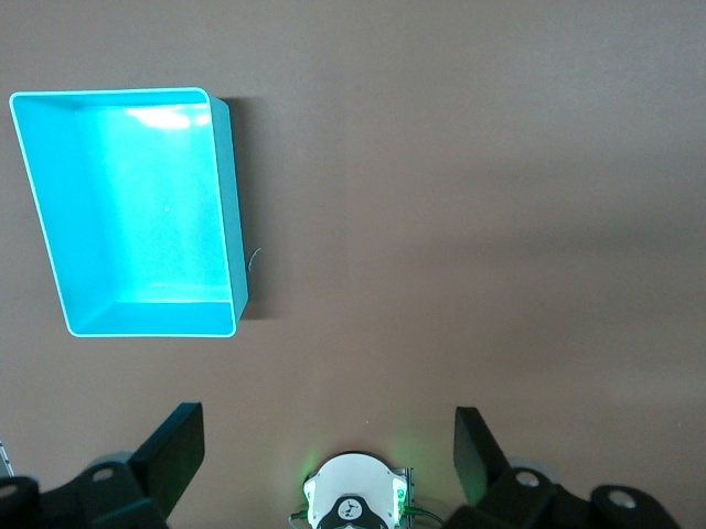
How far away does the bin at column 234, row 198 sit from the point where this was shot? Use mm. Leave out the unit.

615

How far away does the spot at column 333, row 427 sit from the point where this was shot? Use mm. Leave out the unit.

760

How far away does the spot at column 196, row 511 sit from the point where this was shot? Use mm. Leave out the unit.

835

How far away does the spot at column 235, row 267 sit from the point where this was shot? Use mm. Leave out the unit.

617

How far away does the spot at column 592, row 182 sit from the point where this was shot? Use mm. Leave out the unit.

612

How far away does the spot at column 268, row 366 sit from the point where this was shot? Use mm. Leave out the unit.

724

